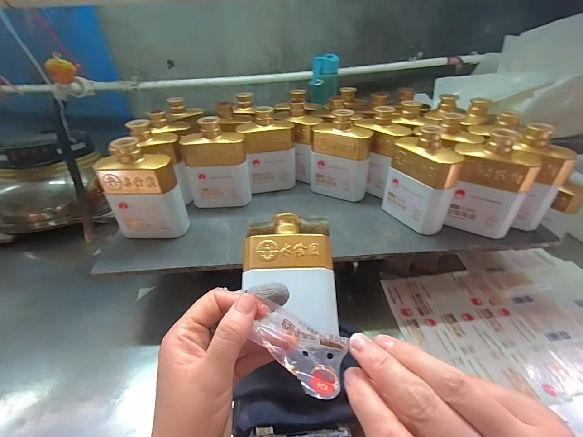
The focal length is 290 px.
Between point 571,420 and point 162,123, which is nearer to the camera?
point 571,420

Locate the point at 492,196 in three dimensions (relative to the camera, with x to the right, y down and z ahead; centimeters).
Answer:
(31.7, -3.5, 46.0)

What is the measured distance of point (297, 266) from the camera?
14.16 inches

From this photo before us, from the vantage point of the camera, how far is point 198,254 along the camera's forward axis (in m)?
0.48

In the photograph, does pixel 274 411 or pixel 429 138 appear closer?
pixel 274 411

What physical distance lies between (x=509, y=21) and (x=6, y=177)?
1369 millimetres

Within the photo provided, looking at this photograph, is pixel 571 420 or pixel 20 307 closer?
pixel 571 420

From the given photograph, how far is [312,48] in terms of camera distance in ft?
2.85

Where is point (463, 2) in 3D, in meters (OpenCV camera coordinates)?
(0.470, -0.590, 0.796)

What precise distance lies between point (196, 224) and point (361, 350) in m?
0.44

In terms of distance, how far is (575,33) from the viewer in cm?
81.1

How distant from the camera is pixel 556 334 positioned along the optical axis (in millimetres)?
480

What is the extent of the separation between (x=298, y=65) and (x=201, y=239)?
664mm

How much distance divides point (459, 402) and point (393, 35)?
99.2 centimetres

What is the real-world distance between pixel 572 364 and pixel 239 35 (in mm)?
1036

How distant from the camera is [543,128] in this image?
443 mm

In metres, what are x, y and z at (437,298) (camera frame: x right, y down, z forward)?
(0.273, 0.150, 0.545)

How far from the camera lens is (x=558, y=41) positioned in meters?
0.84

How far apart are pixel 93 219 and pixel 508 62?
1242mm

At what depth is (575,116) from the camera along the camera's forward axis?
2.312ft

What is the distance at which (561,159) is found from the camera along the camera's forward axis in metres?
0.43

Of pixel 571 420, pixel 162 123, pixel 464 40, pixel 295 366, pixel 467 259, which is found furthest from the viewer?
pixel 464 40

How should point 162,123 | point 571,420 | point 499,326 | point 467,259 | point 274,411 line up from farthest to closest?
point 467,259, point 162,123, point 499,326, point 571,420, point 274,411
